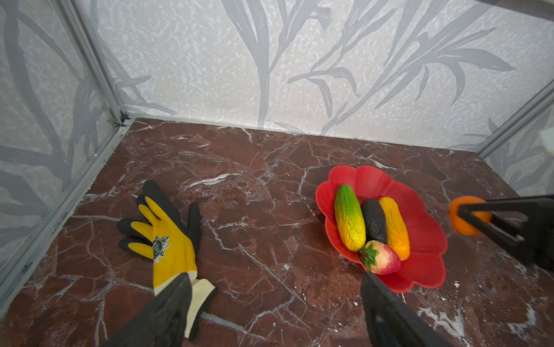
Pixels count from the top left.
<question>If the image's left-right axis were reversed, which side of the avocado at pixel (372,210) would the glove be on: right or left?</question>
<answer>right</answer>
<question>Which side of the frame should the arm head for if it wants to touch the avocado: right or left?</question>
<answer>right</answer>
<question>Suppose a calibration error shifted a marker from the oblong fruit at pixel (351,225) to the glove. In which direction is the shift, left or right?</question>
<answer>left</answer>
